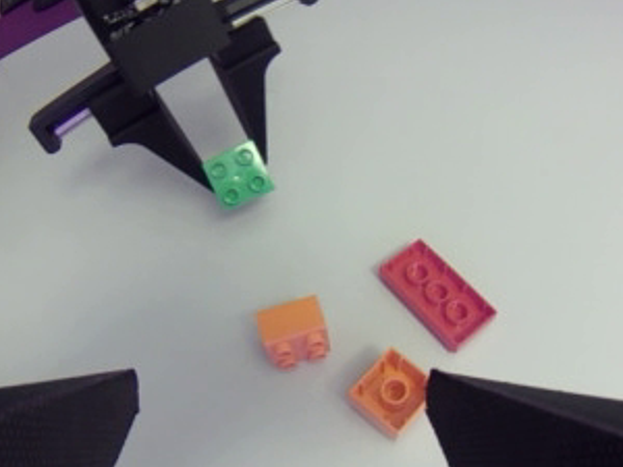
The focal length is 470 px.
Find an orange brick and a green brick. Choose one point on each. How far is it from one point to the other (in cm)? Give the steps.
Orange brick: at (291, 324), depth ~ 22.7 cm
Green brick: at (235, 169), depth ~ 26.0 cm
Gap in the image plane ~ 8.8 cm
Depth gap = 26.0 - 22.7 = 3.3 cm
Total distance = sqrt(gap in the image plane**2 + depth gap**2) = sqrt(8.8**2 + 3.3**2) = 9.4 cm
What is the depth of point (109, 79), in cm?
20.8
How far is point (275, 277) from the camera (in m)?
0.28
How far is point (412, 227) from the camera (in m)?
0.29
